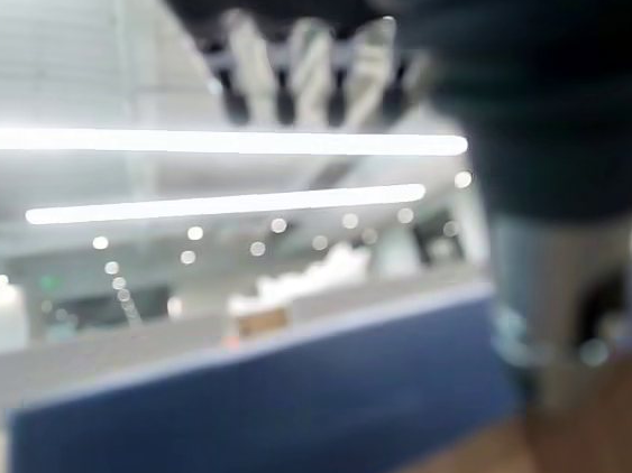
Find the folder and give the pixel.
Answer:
(265,426)

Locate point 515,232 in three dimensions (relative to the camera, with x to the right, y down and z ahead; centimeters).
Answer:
(5.7, -0.1, 10.1)

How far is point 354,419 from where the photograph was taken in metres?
0.115

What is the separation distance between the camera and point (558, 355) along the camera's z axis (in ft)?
0.378

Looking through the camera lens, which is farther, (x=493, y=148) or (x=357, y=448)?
(x=357, y=448)

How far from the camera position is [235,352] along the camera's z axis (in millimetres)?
119

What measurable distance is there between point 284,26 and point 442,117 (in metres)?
0.040

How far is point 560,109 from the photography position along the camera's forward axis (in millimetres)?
82

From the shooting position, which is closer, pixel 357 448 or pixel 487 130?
pixel 487 130

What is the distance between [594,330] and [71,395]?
0.516 ft

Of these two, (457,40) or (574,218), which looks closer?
(457,40)

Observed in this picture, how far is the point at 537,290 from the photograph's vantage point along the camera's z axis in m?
0.107

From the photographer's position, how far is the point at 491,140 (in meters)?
0.083

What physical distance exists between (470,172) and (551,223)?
1.00 inches

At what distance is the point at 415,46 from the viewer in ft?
0.232

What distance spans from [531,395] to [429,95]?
0.392ft

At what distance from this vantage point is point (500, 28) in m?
0.079

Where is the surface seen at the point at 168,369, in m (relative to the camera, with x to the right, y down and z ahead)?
(-0.047, 0.043, 0.111)
